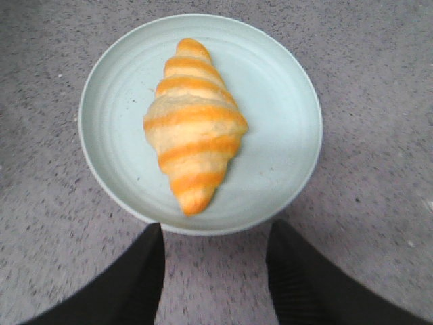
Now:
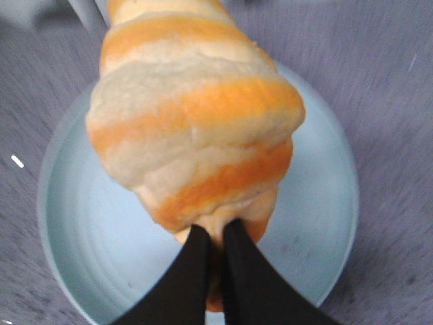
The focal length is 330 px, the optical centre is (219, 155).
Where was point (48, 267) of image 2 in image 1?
[79, 157]
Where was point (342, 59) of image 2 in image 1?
[327, 38]
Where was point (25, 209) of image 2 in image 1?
[62, 111]
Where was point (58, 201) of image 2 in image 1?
[93, 107]
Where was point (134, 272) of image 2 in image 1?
[147, 169]
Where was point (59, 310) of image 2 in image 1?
[87, 188]
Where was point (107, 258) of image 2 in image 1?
[128, 156]
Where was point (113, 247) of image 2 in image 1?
[132, 149]
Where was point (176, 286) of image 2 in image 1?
on the gripper
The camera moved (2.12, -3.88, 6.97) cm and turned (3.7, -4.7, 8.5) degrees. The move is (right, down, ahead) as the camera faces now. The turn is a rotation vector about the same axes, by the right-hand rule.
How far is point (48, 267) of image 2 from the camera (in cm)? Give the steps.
Match in image 1: (79, 157)
Lens distortion: small
Corrected for the turn = (79, 157) rotated by (-3.7, 4.7, -8.5) degrees = (113, 196)
Shift in y = 196 - 267 = -71 px
Pixels from centre = 196 - 155 = 41 px
Depth = (focal length * move down - pixels from centre * move ahead) / shift = (330 * (-3.88) - 41 * 6.97) / (-71) = (-1280.4 - 285.77) / (-71) = -1566.17 / (-71) = 22.1 cm
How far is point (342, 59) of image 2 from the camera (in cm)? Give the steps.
Match in image 1: (327, 38)
Lens distortion: small
Corrected for the turn = (327, 38) rotated by (-3.7, 4.7, -8.5) degrees = (338, 42)
Shift in y = 42 - 59 = -17 px
Pixels from centre = 42 - 155 = -113 px
Depth = (focal length * move down - pixels from centre * move ahead) / shift = (330 * (-3.88) - (-113) * 6.97) / (-17) = (-1280.4 - (-787.61)) / (-17) = -492.79 / (-17) = 29.0 cm
